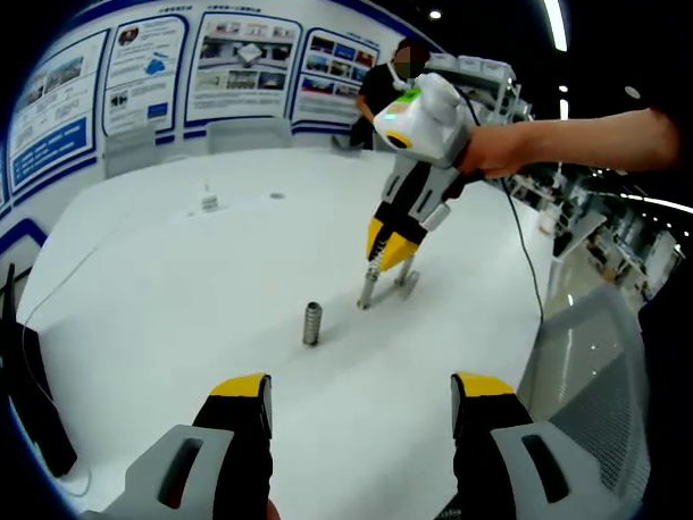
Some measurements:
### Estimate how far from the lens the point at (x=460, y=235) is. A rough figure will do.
562 millimeters

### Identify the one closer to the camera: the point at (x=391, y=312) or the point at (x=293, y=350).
the point at (x=293, y=350)

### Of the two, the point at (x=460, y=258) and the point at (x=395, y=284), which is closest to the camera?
the point at (x=395, y=284)

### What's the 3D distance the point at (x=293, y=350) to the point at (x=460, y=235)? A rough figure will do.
500 millimeters

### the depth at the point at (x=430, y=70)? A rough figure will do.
1976 millimeters

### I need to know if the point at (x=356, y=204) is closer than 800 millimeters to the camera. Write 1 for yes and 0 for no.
1

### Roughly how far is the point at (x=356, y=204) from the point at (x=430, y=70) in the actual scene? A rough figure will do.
2598 millimeters

